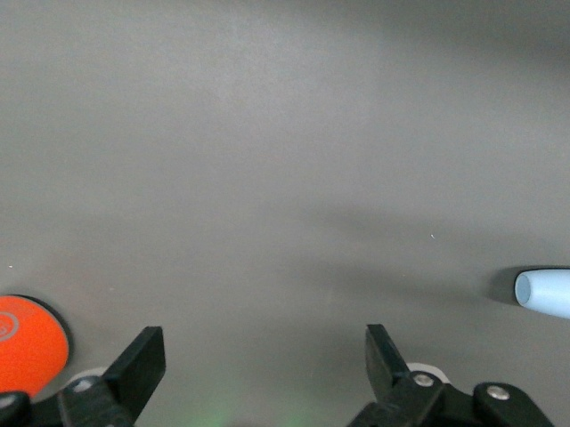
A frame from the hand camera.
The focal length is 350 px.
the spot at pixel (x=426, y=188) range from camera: 52.0 cm
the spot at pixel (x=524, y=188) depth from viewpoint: 50.9 cm
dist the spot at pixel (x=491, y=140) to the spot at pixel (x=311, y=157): 26.0 cm
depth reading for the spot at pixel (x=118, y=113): 52.6 cm
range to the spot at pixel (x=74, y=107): 52.8 cm
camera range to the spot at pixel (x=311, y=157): 52.1 cm
